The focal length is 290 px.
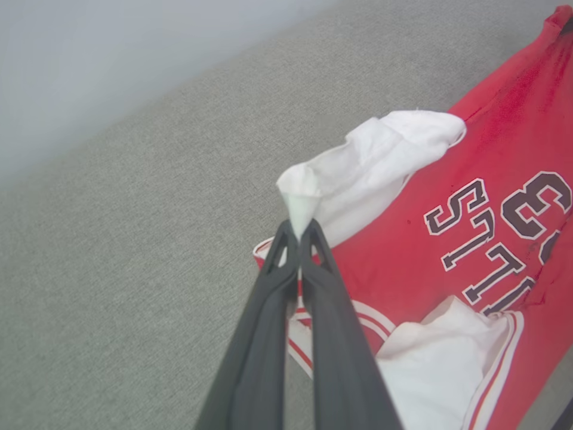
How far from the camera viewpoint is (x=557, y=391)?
0.210m

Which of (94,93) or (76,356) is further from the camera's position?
(94,93)

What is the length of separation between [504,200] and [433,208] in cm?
7.0

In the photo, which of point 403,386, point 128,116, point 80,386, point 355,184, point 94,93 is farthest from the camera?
point 94,93

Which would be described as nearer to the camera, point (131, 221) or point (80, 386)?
point (80, 386)

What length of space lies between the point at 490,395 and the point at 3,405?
0.374 metres

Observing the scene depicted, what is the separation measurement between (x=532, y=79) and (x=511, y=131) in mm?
76

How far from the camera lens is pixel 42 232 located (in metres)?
0.305

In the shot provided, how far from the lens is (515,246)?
0.241 metres

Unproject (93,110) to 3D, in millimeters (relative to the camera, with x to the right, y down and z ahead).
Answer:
(-307, -167, 488)

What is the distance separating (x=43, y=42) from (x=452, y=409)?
59.5 centimetres

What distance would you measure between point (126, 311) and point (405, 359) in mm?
223

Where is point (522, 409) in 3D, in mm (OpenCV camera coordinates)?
(176, 147, 201)

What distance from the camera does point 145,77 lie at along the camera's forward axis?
49.4 cm

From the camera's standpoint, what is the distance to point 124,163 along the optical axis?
330 mm

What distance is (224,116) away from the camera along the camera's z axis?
0.340 m

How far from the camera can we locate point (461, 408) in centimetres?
20.1

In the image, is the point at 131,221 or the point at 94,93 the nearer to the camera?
the point at 131,221

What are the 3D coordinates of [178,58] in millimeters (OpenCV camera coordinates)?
(-180, -262, 499)

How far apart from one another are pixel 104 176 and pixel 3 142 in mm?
260

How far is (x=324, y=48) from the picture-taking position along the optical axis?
0.376 meters

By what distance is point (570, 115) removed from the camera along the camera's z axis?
283 mm

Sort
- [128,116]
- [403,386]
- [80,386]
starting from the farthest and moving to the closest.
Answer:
[128,116], [80,386], [403,386]
